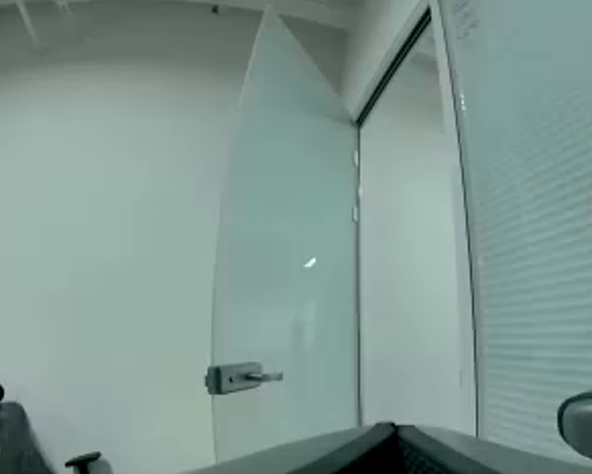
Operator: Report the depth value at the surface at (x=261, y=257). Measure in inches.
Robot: 38.0
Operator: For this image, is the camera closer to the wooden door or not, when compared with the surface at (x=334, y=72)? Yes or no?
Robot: not in the image
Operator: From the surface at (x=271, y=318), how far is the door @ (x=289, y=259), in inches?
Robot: 8.9
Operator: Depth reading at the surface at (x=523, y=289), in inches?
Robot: 18.7
